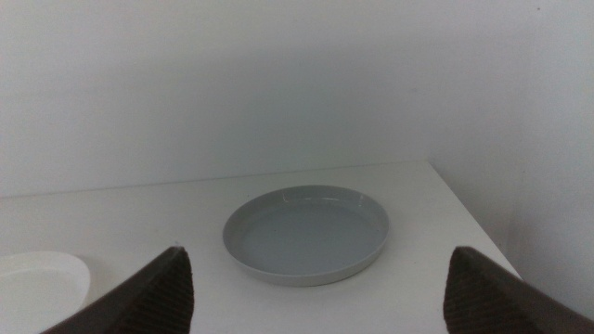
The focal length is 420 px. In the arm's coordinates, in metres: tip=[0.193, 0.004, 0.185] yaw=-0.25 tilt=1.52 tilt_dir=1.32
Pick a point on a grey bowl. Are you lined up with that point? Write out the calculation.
Grey bowl: pixel (306, 230)
Spot straight below the gripper: below the picture
Offset right in the picture ≈ -0.005 m
Offset up in the picture ≈ 0.328 m
Picture right, in the arm's axes = (cos(yaw), sin(yaw)) = (cos(-0.25), sin(-0.25)) = (0.969, -0.247)
Picture up, in the arm's axes = (-sin(yaw), cos(yaw)) = (0.247, 0.969)
Move = offset right × picture right + offset up × picture up = -0.005 × (0.969, -0.247) + 0.328 × (0.247, 0.969) = (0.076, 0.319) m
Goal = tip + move = (0.193, 0.004) + (0.076, 0.319) = (0.269, 0.323) m
Length of the move = √(0.076² + 0.319²) = 0.328 m
Lined up (within 0.02 m)? 0.328 ≥ 0.02, so no
